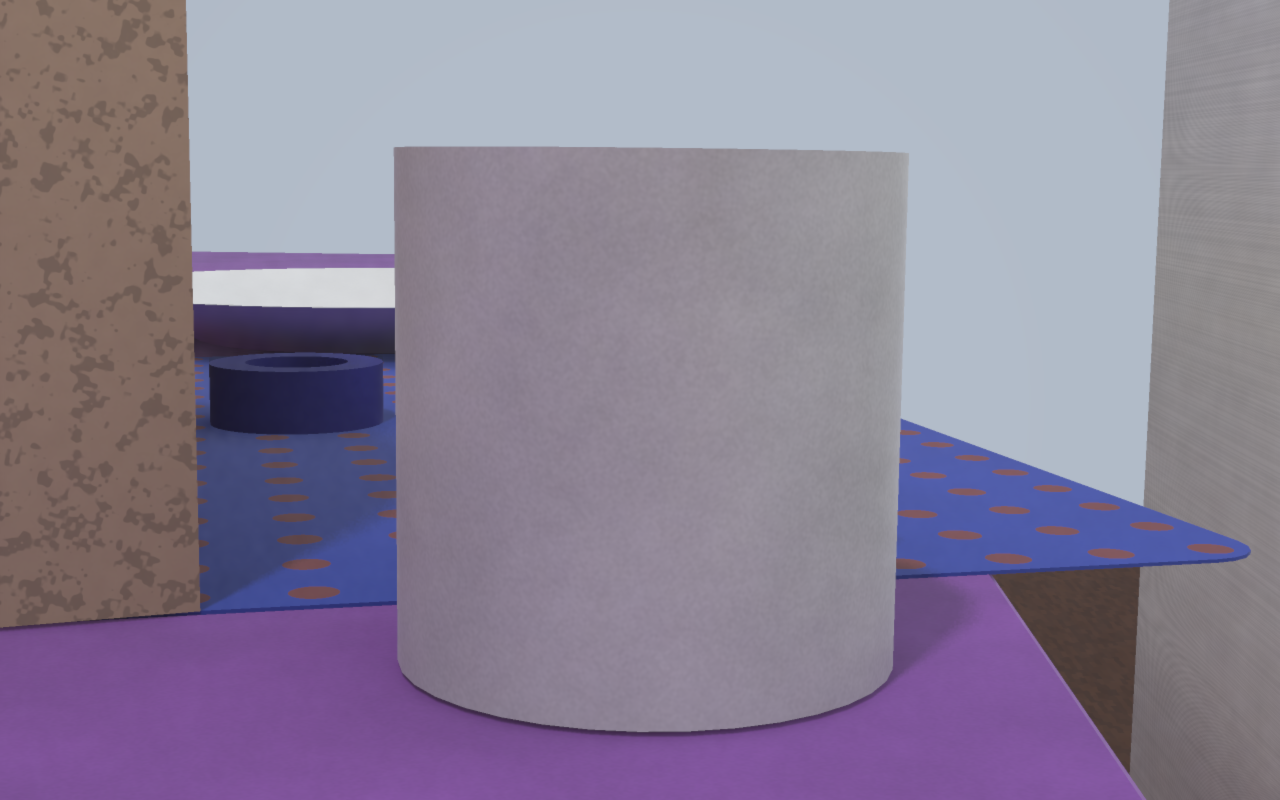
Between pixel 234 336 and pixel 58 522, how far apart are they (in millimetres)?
445

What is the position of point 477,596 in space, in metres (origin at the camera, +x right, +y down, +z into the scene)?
(-0.024, 0.029, 0.254)

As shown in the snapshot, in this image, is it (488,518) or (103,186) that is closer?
(488,518)

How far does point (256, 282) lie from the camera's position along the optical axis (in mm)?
908

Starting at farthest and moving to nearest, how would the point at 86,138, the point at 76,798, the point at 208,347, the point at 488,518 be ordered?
the point at 208,347
the point at 86,138
the point at 488,518
the point at 76,798

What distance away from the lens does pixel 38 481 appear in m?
0.30

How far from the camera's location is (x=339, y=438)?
511mm

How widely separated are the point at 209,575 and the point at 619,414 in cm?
13.1

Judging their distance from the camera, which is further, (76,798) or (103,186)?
(103,186)

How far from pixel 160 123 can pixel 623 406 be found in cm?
11.0

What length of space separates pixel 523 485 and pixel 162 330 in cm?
9.1

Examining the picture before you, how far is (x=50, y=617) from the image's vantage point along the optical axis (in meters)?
0.30

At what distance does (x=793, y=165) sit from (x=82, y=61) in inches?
5.09

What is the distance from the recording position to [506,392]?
9.72 inches

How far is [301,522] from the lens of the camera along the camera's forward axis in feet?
1.28

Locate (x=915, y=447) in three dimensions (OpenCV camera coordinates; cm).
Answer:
(8.1, 1.4, 50.6)

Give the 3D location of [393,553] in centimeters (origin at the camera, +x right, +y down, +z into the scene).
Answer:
(-5.2, 3.2, 36.0)

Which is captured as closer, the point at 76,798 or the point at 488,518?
the point at 76,798

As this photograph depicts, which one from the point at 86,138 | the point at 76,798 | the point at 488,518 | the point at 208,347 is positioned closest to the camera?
the point at 76,798

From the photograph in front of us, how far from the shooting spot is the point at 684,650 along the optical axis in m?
0.25

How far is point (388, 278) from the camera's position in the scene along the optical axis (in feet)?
3.07

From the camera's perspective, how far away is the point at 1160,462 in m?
1.55

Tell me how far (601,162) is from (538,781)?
85 mm
